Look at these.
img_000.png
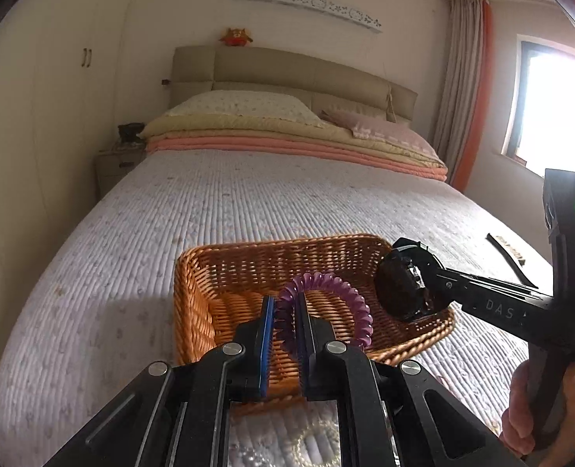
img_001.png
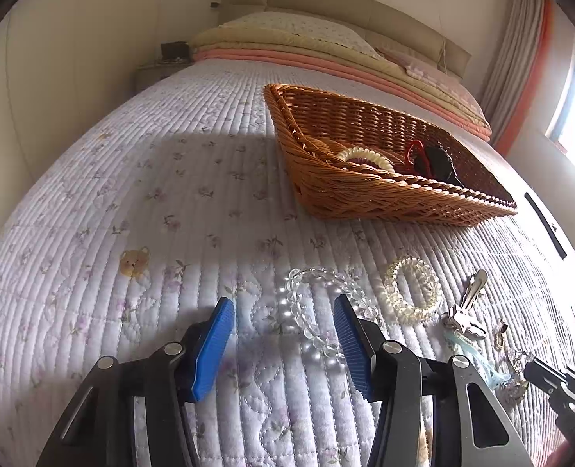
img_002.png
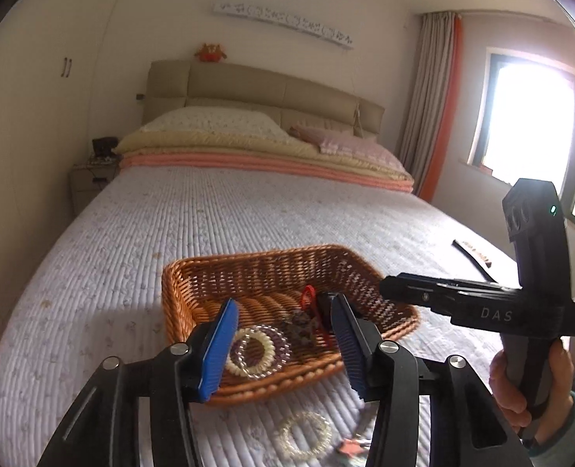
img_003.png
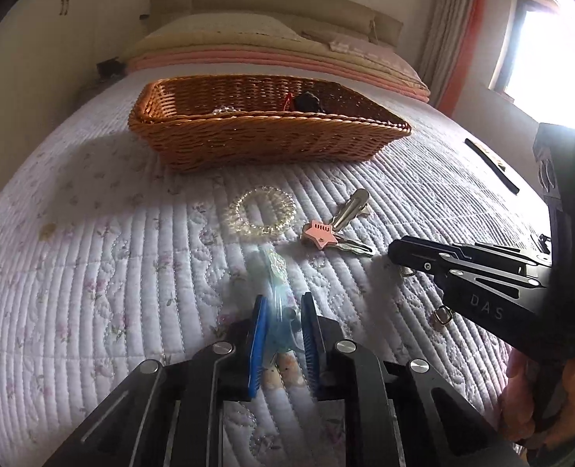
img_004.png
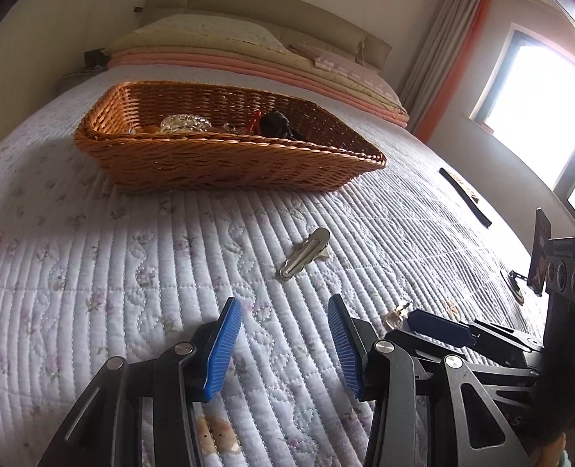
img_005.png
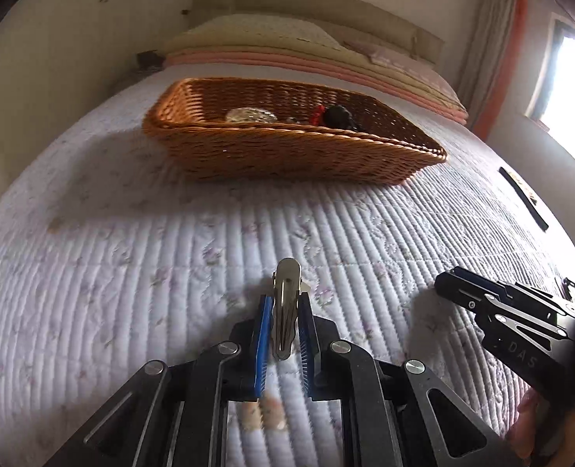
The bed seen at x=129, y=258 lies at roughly 13.0 cm from the camera.
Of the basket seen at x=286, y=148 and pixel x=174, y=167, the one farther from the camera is pixel x=174, y=167.
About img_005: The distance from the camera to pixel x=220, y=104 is 26.8 cm.
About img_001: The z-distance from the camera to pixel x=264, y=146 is 24.7 cm.
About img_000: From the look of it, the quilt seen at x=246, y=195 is 56.8 cm from the camera.
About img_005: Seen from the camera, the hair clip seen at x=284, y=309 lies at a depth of 12.0 cm.
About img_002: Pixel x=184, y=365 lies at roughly 6.9 cm from the camera.
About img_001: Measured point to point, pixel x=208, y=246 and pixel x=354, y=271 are 9.7 cm apart.
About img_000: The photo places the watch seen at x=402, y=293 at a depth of 16.1 cm.
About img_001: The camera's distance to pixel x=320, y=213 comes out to 17.5 cm.
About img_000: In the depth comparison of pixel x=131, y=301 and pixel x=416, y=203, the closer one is pixel x=131, y=301.
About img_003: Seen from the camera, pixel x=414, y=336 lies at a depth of 12.6 cm.
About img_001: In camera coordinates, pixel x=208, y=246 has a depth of 14.6 cm.
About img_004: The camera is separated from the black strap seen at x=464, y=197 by 59.8 cm.
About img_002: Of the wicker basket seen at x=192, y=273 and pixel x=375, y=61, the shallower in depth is the wicker basket seen at x=192, y=273.
